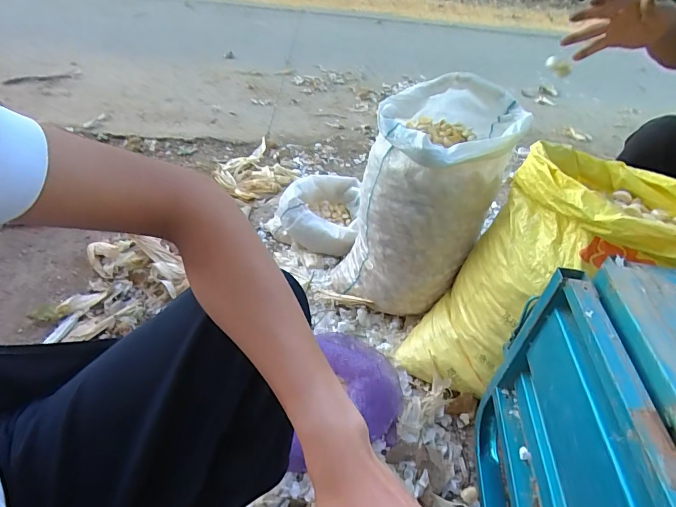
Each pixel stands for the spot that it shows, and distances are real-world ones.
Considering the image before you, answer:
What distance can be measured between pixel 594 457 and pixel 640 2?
773 millimetres

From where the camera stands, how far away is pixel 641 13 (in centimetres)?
71.2

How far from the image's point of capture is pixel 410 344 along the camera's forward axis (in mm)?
946

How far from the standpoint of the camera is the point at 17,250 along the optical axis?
1.20m

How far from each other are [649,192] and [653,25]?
1.056 ft

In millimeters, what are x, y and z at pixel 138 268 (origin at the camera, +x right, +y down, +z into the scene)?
(-555, 41, 1145)

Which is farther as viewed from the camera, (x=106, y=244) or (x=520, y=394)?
(x=106, y=244)

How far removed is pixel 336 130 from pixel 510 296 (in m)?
1.33

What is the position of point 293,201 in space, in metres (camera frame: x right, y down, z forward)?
(-0.126, -0.152, 1.180)

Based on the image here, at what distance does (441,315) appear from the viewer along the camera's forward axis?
0.93 metres

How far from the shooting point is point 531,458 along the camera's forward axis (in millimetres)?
602

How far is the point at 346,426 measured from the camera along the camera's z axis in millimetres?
281

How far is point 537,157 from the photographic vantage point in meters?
0.68

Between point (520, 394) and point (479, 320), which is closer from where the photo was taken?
point (520, 394)

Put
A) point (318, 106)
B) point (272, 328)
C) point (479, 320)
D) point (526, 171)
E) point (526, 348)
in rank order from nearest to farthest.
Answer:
point (272, 328) → point (526, 348) → point (526, 171) → point (479, 320) → point (318, 106)

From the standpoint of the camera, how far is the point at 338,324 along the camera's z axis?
1000 millimetres

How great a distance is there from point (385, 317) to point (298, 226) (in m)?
0.36

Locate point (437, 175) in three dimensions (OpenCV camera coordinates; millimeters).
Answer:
(193, -151, 760)

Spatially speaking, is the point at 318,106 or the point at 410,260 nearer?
the point at 410,260

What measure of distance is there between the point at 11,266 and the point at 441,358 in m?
1.20

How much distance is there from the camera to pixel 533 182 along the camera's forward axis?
0.69 m

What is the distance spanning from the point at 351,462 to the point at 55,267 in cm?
123.2

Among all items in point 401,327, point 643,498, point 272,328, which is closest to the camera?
point 272,328
